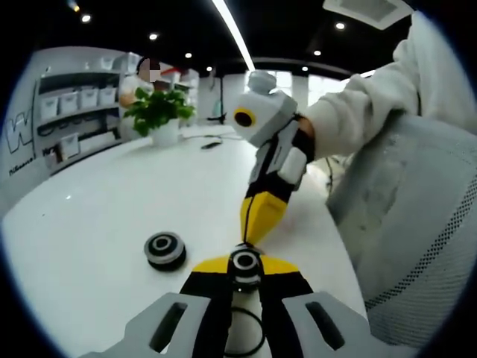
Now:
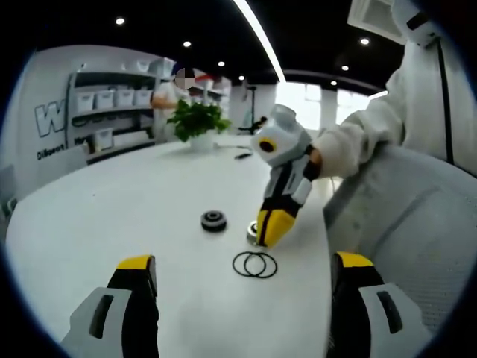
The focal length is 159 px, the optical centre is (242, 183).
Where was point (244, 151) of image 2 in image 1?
[213, 140]
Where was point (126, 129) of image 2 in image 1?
[92, 132]
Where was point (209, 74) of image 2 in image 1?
[176, 67]
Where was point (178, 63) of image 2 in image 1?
[144, 57]
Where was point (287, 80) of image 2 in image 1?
[256, 68]
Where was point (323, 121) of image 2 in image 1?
hidden
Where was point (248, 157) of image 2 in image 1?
[218, 146]
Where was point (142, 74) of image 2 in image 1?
[106, 71]
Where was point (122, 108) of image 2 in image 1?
[86, 110]
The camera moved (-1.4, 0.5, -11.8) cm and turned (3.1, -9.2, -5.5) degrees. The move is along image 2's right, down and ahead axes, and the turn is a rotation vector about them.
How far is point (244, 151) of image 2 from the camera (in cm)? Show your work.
Same point in image 1: (213, 140)
Lens distortion: small
Corrected for the turn = (213, 140) rotated by (-3.1, 9.2, 5.5) degrees = (243, 148)
Shift in y = 148 - 151 = -3 px, too small to triangulate
Estimated depth ≈ 90.0 cm
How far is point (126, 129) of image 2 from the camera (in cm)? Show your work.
Same point in image 1: (92, 132)
Lens distortion: too large to triangulate
Estimated depth ≈ 210.8 cm
